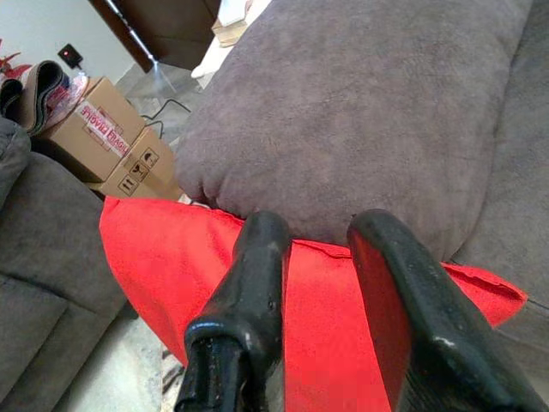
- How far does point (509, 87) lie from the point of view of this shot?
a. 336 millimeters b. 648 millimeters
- a. 336 millimeters
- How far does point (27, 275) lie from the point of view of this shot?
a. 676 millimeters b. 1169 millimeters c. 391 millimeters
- a. 676 millimeters
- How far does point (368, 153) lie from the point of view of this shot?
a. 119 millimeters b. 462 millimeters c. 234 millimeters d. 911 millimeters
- c. 234 millimeters
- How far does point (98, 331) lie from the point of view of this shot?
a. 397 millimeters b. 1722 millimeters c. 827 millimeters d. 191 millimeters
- c. 827 millimeters
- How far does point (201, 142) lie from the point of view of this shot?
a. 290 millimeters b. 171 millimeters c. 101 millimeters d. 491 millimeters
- a. 290 millimeters
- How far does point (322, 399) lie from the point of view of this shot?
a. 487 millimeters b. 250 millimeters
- b. 250 millimeters
